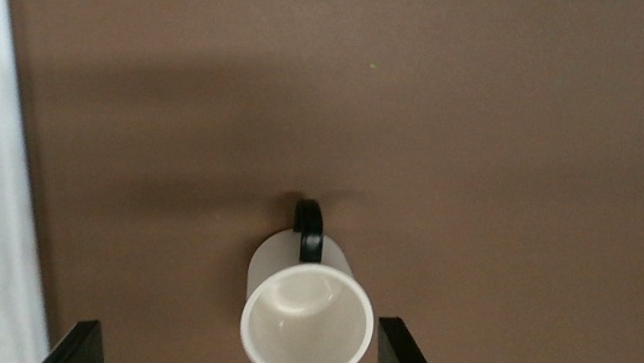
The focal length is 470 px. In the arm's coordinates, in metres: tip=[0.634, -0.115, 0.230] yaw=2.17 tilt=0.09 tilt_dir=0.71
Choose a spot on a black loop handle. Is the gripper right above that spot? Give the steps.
Black loop handle: at (307, 208)
Spot straight below the gripper: (252, 170)
Error right in the picture ~ 0.042 m
Error up in the picture ~ -0.022 m
Picture right, in the arm's axes = (cos(yaw), sin(yaw)) = (cos(2.17), sin(2.17)) = (-0.564, 0.826)
Picture up, in the arm's axes = (-sin(yaw), cos(yaw)) = (-0.826, -0.564)
Move = error right * picture right + error up * picture up = 0.042 * (-0.564, 0.826) + (-0.022) * (-0.826, -0.564) = (-0.006, 0.047) m
Target = tip + move = (0.634, -0.115) + (-0.006, 0.047) = (0.628, -0.068) m
Distance to move = sqrt((-0.006)**2 + 0.047**2) = 0.047 m
Lined up (within 0.02 m)? 0.047 >= 0.02, so no
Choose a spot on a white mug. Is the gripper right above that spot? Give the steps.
White mug: at (307, 317)
Spot straight below the gripper: (252, 170)
Error right in the picture ~ 0.045 m
Error up in the picture ~ -0.135 m
Picture right, in the arm's axes = (cos(yaw), sin(yaw)) = (cos(2.17), sin(2.17)) = (-0.564, 0.826)
Picture up, in the arm's axes = (-sin(yaw), cos(yaw)) = (-0.826, -0.564)
Move = error right * picture right + error up * picture up = 0.045 * (-0.564, 0.826) + (-0.135) * (-0.826, -0.564) = (0.086, 0.113) m
Target = tip + move = (0.634, -0.115) + (0.086, 0.113) = (0.720, -0.002) m
Distance to move = sqrt(0.086**2 + 0.113**2) = 0.142 m
Lined up (within 0.02 m)? 0.142 >= 0.02, so no
